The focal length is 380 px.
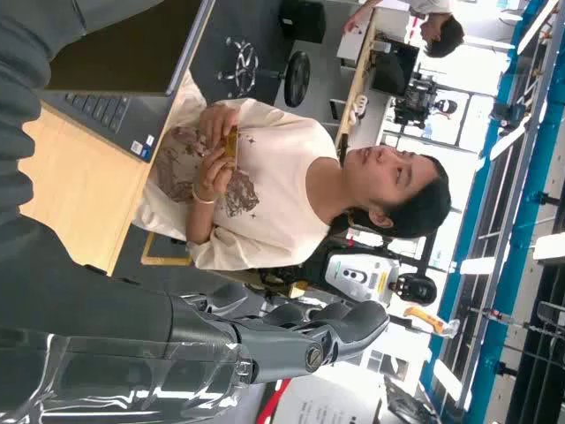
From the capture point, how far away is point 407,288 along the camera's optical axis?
7.061 feet

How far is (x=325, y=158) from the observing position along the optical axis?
3.041ft

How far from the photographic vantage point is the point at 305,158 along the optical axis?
0.909 m

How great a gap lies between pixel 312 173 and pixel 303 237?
0.509 feet

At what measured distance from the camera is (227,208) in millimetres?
927

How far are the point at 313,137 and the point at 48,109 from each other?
597mm

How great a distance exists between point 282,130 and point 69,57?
1.977 feet

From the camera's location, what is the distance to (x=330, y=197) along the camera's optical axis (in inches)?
35.39

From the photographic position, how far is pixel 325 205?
0.906m

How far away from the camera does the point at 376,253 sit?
2.066 metres

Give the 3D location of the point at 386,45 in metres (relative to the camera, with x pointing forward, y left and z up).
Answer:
(2.841, -0.780, 1.249)

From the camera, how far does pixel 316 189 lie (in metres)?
0.904

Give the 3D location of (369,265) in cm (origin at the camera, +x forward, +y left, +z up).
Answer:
(204.3, -47.1, -28.9)

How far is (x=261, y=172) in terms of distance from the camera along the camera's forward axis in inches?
35.62

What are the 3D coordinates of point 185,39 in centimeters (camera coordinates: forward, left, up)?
(27.5, 6.9, 12.4)
